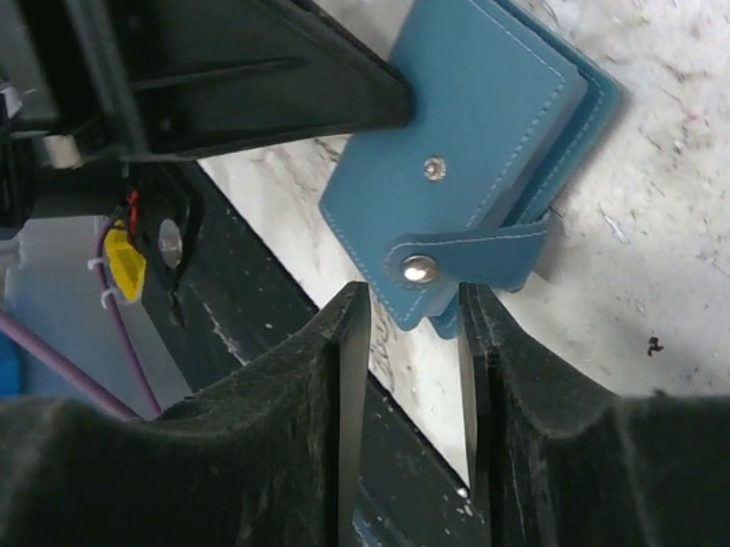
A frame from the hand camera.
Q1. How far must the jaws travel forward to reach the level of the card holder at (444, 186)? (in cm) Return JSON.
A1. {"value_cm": 4.5}

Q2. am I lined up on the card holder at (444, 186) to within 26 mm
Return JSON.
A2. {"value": true}

